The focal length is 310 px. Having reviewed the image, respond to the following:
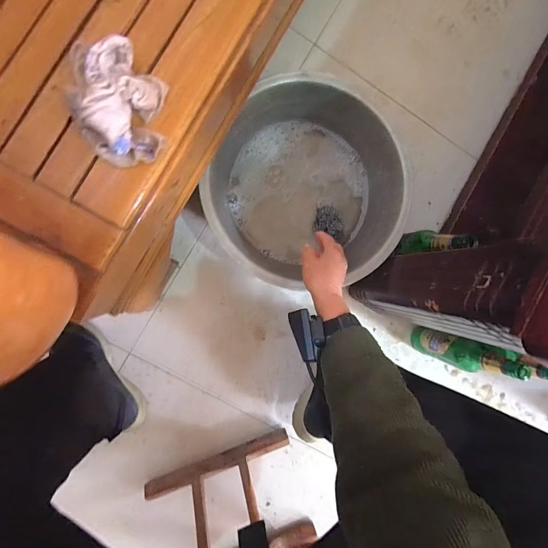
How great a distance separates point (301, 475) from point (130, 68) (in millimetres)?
822

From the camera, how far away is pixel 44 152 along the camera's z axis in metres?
0.33

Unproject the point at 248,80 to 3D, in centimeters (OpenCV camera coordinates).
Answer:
(-3.8, -29.1, 47.2)

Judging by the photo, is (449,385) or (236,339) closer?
(236,339)

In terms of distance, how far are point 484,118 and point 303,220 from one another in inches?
20.30

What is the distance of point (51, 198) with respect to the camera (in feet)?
1.09

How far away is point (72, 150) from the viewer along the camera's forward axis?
1.083ft

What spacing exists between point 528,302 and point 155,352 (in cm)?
66.2

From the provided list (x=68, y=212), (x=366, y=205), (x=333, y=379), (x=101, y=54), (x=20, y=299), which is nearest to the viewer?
(x=20, y=299)

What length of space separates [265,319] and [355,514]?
1.488 ft

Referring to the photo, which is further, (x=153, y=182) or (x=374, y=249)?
(x=374, y=249)

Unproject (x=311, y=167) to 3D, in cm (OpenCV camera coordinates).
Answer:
(8.4, -23.8, 70.3)

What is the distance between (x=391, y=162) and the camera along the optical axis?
2.124 ft

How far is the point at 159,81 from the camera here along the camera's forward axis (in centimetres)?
34.1

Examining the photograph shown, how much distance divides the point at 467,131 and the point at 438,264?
493 millimetres

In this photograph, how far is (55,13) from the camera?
33.6cm

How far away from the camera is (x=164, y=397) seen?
0.69 meters

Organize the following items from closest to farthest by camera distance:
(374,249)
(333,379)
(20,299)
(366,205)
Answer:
1. (20,299)
2. (333,379)
3. (374,249)
4. (366,205)

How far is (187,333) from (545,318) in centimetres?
62.6

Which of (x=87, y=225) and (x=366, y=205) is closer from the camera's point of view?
(x=87, y=225)

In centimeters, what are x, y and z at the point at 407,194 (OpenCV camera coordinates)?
(26.9, -16.0, 63.5)

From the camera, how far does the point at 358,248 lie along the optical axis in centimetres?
68.7

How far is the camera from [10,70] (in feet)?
1.09
